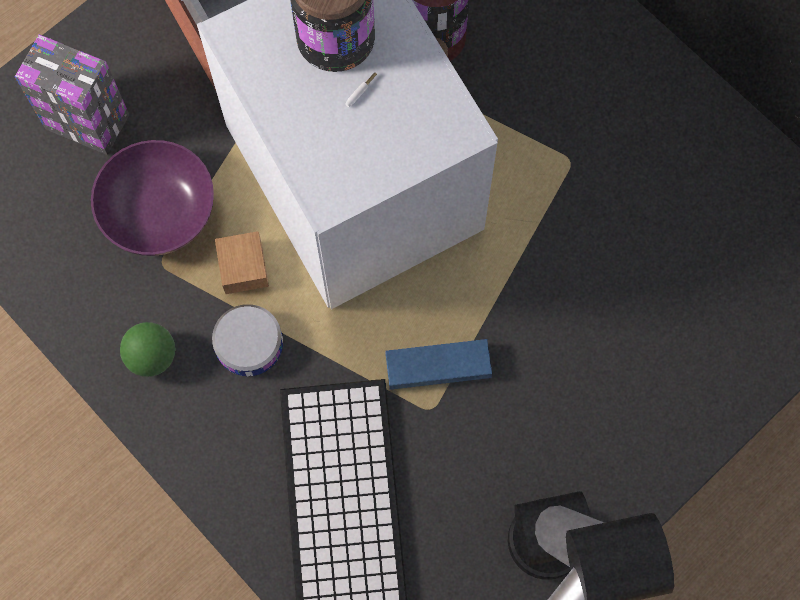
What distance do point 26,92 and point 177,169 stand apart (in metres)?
0.209

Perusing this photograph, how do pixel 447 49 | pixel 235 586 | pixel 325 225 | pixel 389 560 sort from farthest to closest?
1. pixel 235 586
2. pixel 447 49
3. pixel 389 560
4. pixel 325 225

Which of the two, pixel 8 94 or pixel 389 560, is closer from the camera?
pixel 389 560

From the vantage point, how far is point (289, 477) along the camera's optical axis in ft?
5.575

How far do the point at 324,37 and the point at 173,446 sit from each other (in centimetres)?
54.9

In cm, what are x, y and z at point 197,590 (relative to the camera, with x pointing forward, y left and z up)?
(234.5, 33.6, -48.2)

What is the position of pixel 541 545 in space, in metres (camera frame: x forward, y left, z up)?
(1.531, -0.153, -0.266)

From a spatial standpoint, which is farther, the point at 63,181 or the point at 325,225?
the point at 63,181

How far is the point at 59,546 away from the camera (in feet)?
7.768

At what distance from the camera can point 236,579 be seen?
2350 mm

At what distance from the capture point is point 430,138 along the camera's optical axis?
5.081ft

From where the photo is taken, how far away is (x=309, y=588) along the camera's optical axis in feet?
5.435

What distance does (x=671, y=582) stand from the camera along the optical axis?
119.6 cm

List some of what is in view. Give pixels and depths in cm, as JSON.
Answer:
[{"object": "bowl", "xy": [152, 197], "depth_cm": 181.9}, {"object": "can", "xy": [247, 340], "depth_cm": 172.9}]

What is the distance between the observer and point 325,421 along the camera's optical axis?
172.0 centimetres

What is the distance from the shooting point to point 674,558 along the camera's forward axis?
235.7cm

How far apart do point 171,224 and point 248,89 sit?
303 millimetres

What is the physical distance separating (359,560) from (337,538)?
3.7 centimetres
